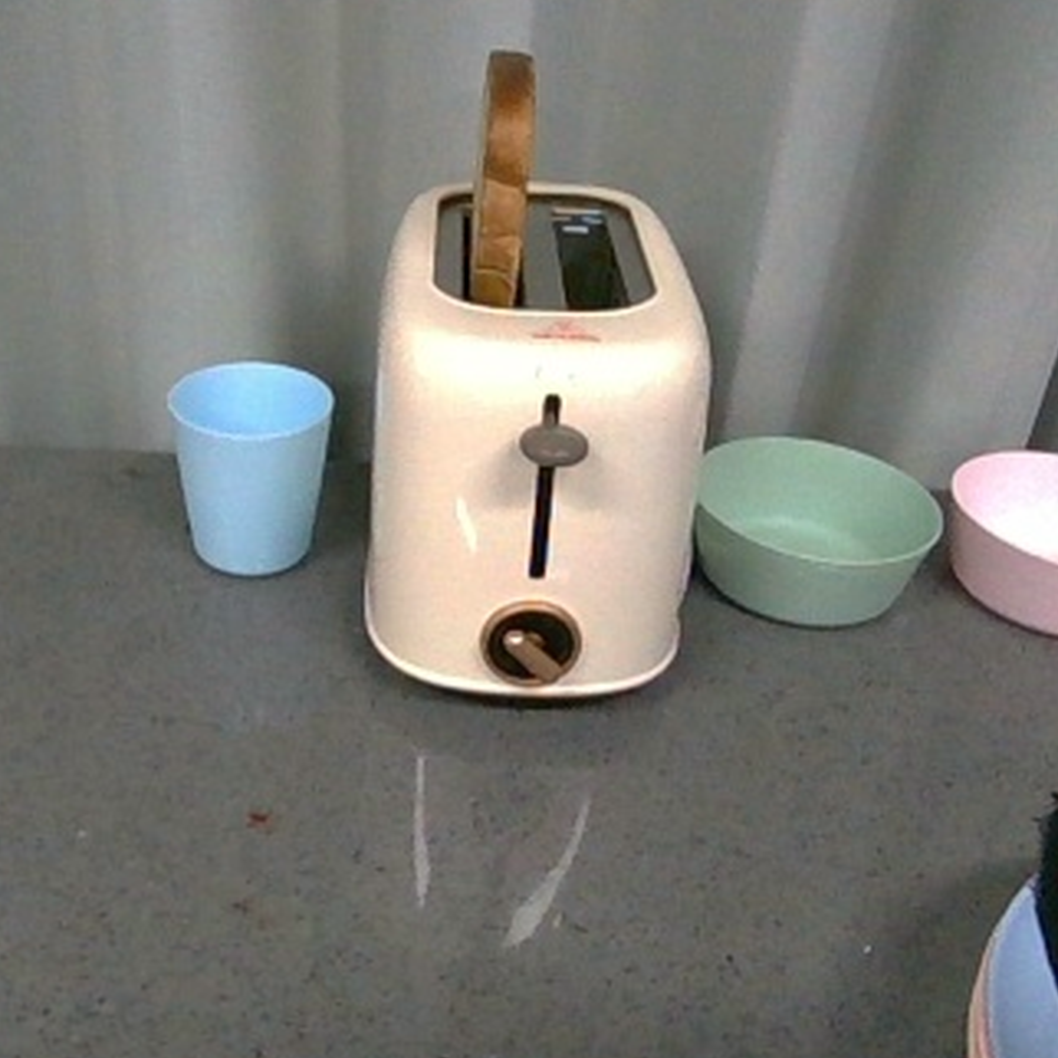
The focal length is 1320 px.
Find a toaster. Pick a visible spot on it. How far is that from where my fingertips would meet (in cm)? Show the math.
Where the fingertips would meet: at (492, 825), depth ≈ 10.2 cm
Toaster: at (543, 422), depth ≈ 47.9 cm
Ahead = object depth − fingertip depth = 47.9 − 10.2 = 37.7 cm
Right of the fingertips ≈ 5.2 cm
Down from the fingertips ≈ -6.7 cm
Distance = √(ahead² + right² + down²) = √(37.7² + 5.2² + (-6.7)²) = 38.6 cm
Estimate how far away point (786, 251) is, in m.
0.663
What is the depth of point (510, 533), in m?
0.506
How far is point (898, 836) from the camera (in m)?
0.504
